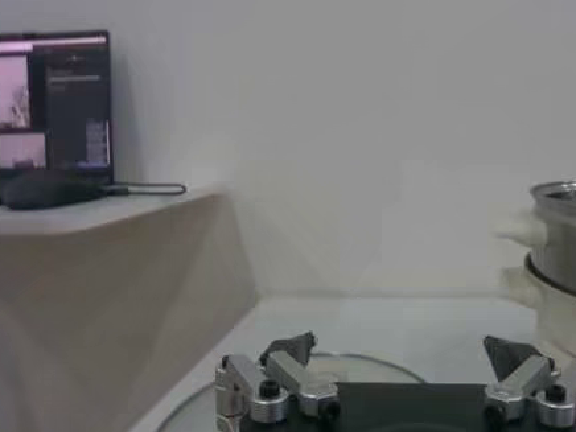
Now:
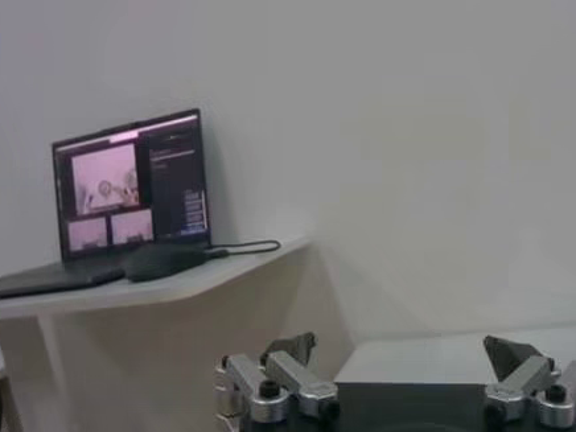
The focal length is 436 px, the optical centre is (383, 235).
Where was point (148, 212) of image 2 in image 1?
[41, 136]
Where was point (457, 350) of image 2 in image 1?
[355, 310]
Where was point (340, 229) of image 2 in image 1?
[253, 181]
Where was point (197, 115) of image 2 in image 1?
[106, 38]
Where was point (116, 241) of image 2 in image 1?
[0, 164]
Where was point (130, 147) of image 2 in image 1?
[21, 60]
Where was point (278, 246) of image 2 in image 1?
[183, 190]
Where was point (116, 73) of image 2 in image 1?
out of view
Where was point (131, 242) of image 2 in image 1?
[18, 167]
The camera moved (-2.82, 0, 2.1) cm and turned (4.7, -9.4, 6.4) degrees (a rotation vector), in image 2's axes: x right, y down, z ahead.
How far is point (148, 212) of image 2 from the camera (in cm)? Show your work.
In image 1: (41, 136)
Lens distortion: small
Corrected for the turn = (41, 136) rotated by (-4.7, 9.4, -6.4) degrees = (141, 212)
Parallax in x = 141 - 148 = -7 px, too small to triangulate
Estimated depth ≈ 81.4 cm
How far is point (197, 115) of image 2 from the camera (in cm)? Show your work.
In image 1: (106, 38)
Lens distortion: small
Corrected for the turn = (106, 38) rotated by (-4.7, 9.4, -6.4) degrees = (188, 118)
Parallax in x = 188 - 197 = -9 px, too small to triangulate
Estimated depth ≈ 78.3 cm
